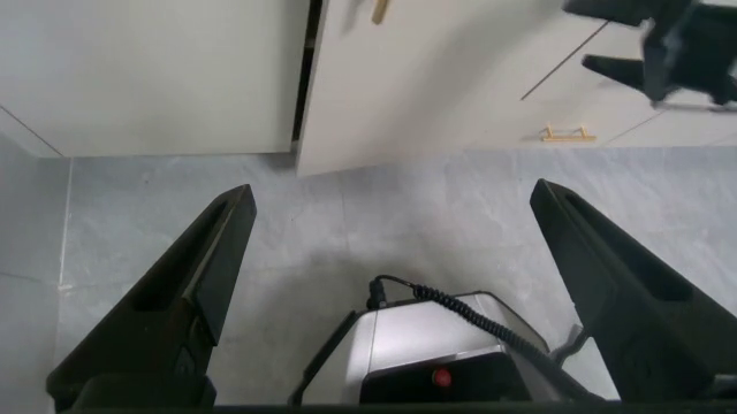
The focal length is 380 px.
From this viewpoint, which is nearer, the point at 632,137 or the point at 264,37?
the point at 264,37

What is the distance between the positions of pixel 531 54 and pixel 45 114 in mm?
740

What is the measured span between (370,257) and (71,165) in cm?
65.6

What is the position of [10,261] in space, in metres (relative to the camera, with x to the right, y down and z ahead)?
(-0.564, 0.071, 0.571)

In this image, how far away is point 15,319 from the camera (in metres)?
0.579

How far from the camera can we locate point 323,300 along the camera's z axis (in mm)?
824

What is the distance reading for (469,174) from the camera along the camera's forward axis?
3.308 feet

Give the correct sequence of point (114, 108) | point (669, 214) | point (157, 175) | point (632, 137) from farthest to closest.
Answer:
point (669, 214), point (632, 137), point (157, 175), point (114, 108)

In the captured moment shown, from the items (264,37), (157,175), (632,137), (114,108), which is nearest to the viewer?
(264,37)

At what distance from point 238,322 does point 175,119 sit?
1.380 ft

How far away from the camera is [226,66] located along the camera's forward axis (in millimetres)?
507

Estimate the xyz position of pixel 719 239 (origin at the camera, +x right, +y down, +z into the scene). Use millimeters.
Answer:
(1151, 76, 1195)

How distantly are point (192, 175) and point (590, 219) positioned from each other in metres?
0.865

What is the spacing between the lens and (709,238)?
1.186 metres

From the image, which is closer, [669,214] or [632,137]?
[632,137]

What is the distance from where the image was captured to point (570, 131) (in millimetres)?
901

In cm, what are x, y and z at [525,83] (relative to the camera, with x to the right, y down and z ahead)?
(28.1, -23.8, 65.9)

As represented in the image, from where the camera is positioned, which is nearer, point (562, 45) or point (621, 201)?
point (562, 45)

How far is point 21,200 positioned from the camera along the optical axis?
588 mm

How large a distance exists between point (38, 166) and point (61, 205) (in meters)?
0.100

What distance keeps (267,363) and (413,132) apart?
0.562 m

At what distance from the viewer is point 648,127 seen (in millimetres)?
969

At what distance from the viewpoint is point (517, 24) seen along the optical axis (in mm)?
491
